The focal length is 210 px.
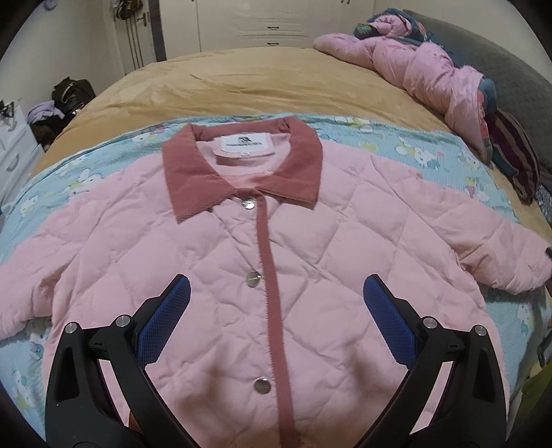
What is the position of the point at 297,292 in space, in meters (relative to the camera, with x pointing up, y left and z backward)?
(-0.067, -0.020, -0.188)

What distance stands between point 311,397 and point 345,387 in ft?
0.10

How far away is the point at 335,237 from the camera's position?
0.727 feet

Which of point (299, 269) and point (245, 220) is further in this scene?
point (245, 220)

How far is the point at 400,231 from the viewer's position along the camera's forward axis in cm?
22.1

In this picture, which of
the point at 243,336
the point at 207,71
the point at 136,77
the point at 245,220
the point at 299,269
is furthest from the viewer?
the point at 136,77

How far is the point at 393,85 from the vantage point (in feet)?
2.40

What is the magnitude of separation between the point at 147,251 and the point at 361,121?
0.47m

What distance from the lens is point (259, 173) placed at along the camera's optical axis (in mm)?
275

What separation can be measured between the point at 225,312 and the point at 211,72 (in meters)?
0.87

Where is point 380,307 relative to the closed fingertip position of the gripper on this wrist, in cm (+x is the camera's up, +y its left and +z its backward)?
(-0.9, -5.1, 4.2)

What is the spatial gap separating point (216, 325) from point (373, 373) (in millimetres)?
144

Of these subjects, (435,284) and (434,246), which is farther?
(434,246)

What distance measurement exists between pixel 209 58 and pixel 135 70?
2121mm

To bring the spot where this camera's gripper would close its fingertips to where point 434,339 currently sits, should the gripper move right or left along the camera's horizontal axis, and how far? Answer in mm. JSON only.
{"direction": "right", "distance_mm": 58}

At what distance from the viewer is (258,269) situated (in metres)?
0.20

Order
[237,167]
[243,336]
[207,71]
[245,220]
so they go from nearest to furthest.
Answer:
[243,336]
[245,220]
[237,167]
[207,71]

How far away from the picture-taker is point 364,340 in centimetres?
15.2

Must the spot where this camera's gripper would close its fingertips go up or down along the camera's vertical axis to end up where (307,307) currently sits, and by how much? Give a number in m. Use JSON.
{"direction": "down", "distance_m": 0.044}

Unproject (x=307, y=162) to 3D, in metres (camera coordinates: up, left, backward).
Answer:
(0.076, -0.042, -0.274)

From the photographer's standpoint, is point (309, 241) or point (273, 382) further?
point (309, 241)

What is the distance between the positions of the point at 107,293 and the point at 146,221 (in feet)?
0.33

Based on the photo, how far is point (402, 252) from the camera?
205 millimetres

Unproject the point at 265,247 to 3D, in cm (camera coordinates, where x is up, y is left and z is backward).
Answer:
(-2.9, 1.1, -21.3)

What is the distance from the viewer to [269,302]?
181 millimetres

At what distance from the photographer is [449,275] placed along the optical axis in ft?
0.59

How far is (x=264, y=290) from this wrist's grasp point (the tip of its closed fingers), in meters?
0.07
